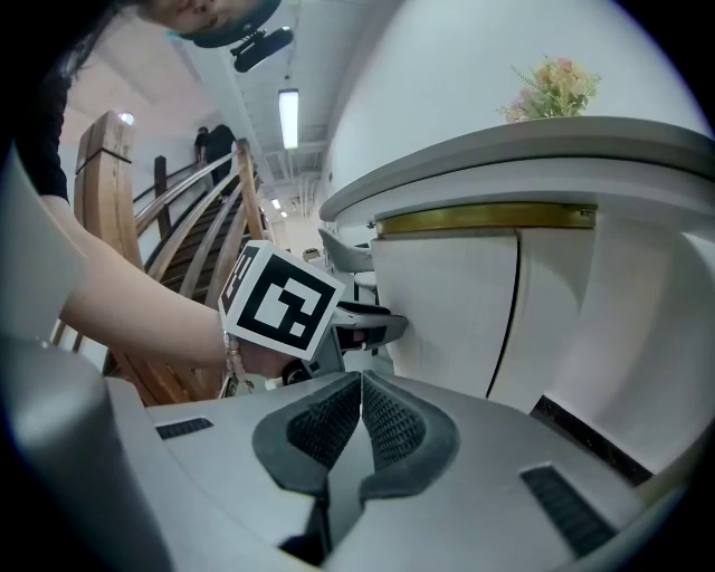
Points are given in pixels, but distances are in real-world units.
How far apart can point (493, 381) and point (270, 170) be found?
178.93 inches

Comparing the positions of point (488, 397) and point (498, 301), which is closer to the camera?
point (498, 301)

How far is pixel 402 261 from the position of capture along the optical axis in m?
0.204

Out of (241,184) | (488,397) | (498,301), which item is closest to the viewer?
(498,301)

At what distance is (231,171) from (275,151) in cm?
162.8

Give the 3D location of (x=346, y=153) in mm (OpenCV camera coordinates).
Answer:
(-175, -1651, 1781)

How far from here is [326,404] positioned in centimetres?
7.0

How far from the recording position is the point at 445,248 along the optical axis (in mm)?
157

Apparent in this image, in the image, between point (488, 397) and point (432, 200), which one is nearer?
point (432, 200)

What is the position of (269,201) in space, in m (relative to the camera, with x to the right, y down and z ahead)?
(-2.400, -2.247, 3.882)

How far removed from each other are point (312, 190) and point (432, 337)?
185.47 inches

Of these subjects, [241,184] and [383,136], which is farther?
[241,184]

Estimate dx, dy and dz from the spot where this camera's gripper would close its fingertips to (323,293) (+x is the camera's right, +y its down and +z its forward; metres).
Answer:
(-0.021, -0.048, 0.020)

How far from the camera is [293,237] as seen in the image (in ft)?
14.115

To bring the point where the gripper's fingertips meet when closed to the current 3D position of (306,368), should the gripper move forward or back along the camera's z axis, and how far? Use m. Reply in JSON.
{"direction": "forward", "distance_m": 0.021}

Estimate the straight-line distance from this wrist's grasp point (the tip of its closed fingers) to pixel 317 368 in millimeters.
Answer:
43

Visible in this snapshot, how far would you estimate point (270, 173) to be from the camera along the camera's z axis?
3160 millimetres

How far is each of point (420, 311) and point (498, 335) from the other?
9.5cm

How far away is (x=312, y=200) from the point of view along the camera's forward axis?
13.344 ft

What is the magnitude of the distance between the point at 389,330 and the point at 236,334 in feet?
0.514

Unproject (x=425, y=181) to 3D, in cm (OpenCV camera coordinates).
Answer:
(4.4, -7.2, 10.1)

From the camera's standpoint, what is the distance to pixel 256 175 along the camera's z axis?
2854mm

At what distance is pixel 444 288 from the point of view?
6.75 inches

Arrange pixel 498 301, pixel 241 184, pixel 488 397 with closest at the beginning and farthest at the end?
pixel 498 301 < pixel 488 397 < pixel 241 184

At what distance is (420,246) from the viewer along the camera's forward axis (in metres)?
0.178

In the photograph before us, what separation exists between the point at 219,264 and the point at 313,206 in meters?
3.585

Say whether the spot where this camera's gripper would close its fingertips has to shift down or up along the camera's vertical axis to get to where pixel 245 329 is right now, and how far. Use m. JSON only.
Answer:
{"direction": "up", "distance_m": 0.025}
